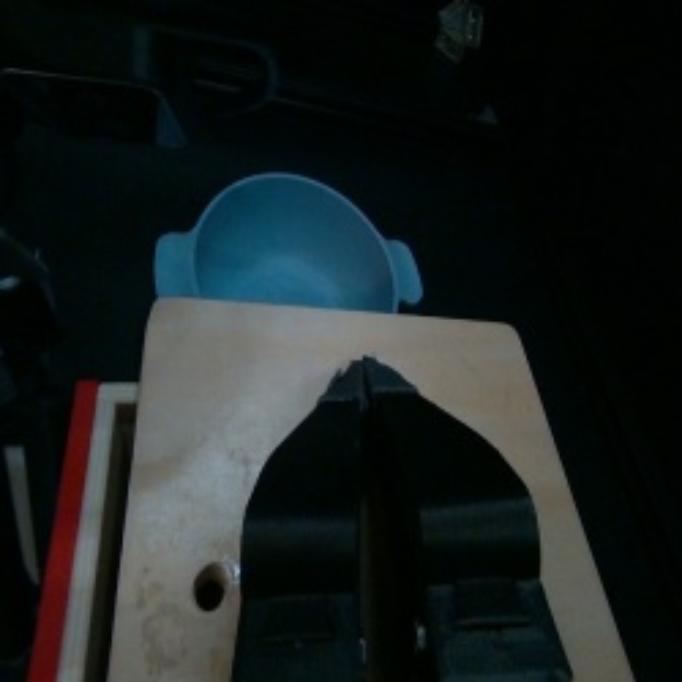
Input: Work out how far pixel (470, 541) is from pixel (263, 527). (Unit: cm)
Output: 3.5 cm.
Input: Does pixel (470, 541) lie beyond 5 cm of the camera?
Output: Yes.
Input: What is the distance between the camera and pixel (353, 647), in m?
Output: 0.066 m.
